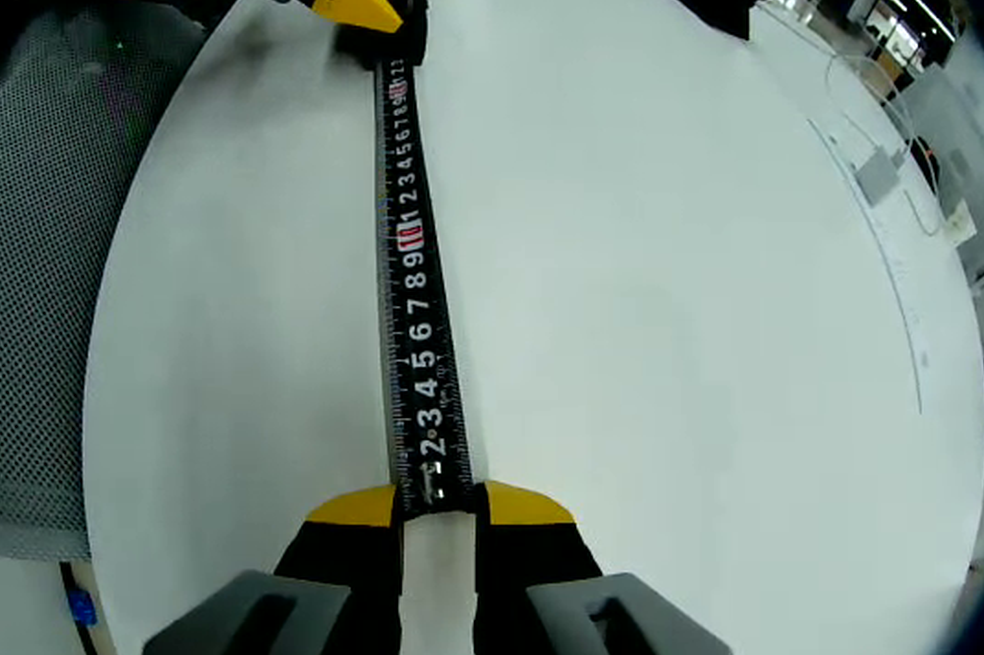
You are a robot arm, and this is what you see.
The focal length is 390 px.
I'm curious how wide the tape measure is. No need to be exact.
23 mm
